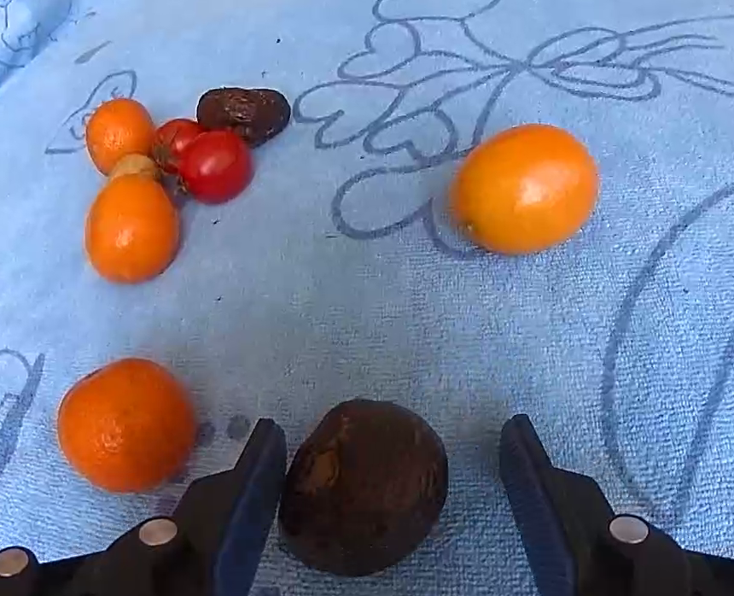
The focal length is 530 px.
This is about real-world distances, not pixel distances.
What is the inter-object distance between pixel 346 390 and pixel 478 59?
0.538ft

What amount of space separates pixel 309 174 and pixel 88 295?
0.101m

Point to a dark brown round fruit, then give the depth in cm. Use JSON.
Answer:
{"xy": [364, 488], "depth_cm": 10.0}

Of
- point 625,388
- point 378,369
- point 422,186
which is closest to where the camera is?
point 625,388

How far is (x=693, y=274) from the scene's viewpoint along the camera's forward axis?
13.4cm

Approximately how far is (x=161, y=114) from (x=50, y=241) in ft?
0.300

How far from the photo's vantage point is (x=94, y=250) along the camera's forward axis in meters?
0.171

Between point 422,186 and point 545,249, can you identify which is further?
point 422,186

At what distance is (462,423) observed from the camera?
12.8 centimetres

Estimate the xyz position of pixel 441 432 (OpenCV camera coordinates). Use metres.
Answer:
(0.018, 0.034, 0.128)

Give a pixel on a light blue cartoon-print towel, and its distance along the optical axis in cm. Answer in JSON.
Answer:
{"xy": [569, 330], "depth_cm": 13.5}

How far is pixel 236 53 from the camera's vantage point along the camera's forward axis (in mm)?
277

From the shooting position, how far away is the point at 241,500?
0.087 m

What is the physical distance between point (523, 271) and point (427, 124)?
81mm

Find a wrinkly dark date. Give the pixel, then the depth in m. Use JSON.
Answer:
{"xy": [242, 114], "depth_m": 0.196}

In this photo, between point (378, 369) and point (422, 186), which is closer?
point (378, 369)

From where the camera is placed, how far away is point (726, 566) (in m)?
0.065

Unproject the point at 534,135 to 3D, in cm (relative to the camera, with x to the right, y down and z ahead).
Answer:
(4.7, -4.6, 13.9)

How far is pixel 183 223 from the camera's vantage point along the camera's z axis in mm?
199

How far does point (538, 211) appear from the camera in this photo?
0.137 m
